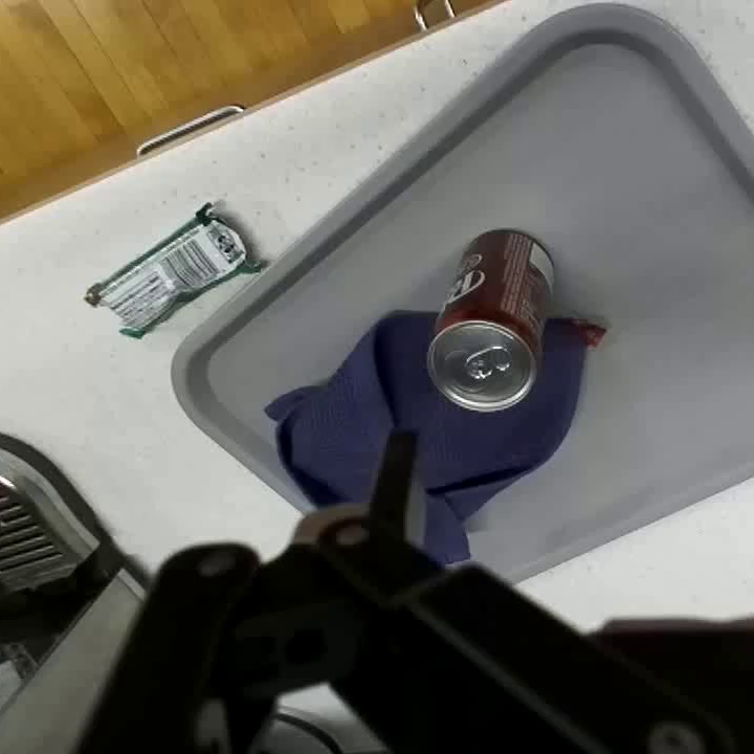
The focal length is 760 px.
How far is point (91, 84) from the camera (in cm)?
135.8
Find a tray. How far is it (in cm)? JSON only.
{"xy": [699, 292], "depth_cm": 45.0}
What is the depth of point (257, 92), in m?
1.322
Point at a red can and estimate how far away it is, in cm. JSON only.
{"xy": [495, 313], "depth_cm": 36.6}
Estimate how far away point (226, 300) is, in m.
0.508
